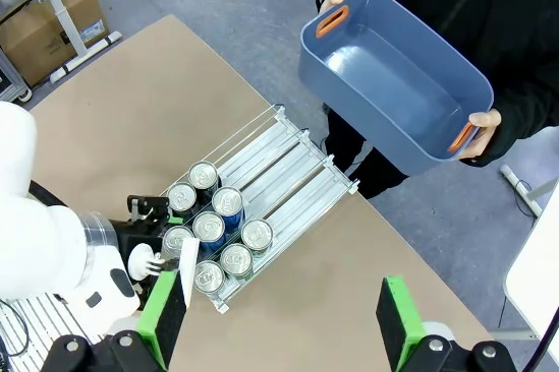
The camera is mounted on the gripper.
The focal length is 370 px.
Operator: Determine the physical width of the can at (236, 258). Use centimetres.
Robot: 5.0 cm
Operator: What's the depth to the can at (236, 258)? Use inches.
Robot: 22.2 in
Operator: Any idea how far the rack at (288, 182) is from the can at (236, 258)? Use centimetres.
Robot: 24.5 cm
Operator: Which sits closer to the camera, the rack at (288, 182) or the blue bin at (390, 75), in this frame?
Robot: The blue bin
